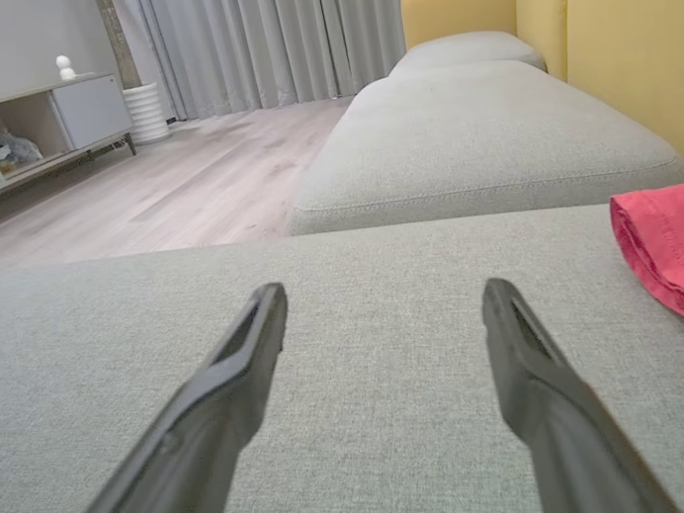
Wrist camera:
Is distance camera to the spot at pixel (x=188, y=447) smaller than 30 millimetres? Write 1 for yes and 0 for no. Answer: 0
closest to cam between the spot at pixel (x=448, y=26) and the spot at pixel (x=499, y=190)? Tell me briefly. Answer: The spot at pixel (x=499, y=190) sits closer.
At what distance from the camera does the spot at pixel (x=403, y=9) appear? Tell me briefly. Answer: About 2674 millimetres from the camera.
